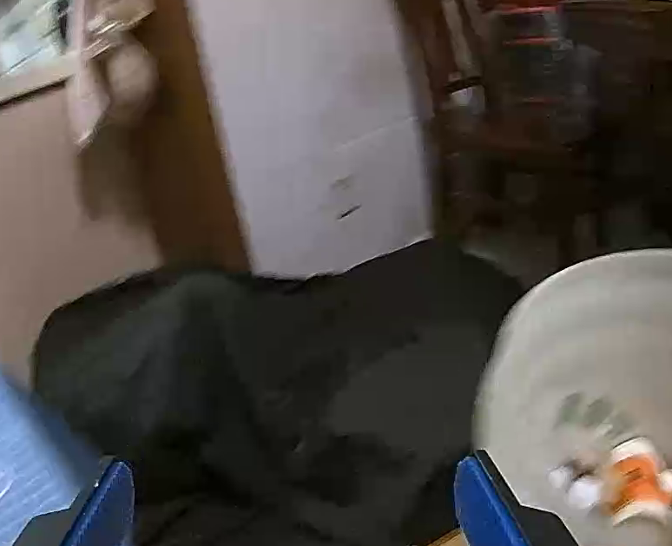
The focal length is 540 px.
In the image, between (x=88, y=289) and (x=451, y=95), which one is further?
(x=451, y=95)

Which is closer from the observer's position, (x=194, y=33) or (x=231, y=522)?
(x=231, y=522)

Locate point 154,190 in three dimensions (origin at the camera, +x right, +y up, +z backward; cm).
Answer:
(-40.1, 18.8, -112.7)

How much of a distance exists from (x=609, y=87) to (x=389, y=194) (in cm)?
75.6

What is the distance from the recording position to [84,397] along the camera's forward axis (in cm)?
76.0

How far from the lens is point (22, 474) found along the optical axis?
0.279 meters

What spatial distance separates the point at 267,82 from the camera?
1033mm

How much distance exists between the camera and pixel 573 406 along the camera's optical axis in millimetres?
333

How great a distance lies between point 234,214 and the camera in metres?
1.038

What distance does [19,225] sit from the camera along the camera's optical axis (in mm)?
962

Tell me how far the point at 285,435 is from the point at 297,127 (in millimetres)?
654

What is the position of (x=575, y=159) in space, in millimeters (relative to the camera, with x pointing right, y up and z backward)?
(570, 276, -1157)

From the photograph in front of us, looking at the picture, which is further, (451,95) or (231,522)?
(451,95)

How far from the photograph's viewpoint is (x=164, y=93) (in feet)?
3.057

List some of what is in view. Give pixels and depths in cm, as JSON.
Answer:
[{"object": "black cloth", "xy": [260, 384], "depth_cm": 81.3}, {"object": "orange-labelled cup", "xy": [633, 484], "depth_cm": 30.2}]

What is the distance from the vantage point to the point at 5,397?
1.182 feet

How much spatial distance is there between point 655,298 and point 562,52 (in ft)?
4.569

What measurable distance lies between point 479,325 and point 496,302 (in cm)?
13.7
